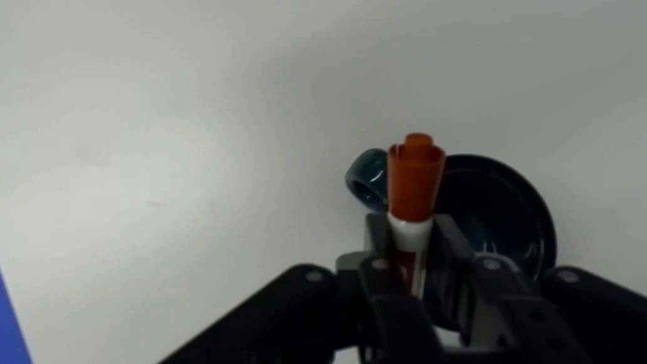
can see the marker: yes
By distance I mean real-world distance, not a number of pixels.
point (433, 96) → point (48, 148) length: 30.4 cm
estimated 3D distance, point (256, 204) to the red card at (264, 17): not in frame
